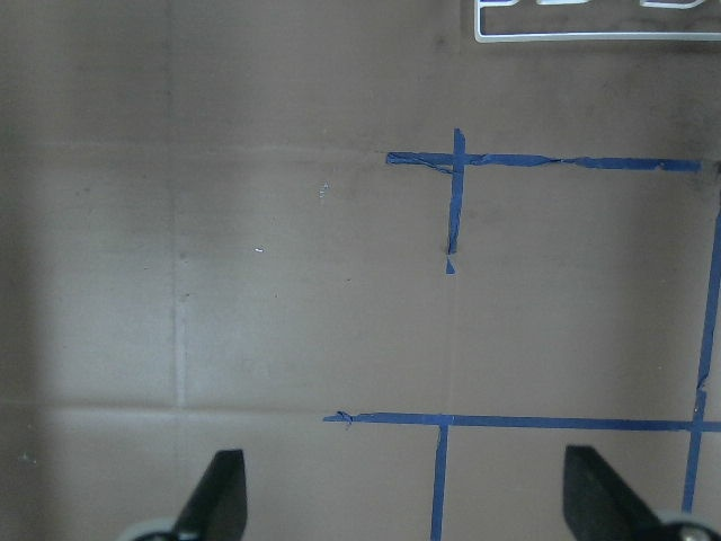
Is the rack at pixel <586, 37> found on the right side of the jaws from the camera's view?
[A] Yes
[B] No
A
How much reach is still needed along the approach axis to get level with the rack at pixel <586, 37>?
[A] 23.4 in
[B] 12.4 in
B
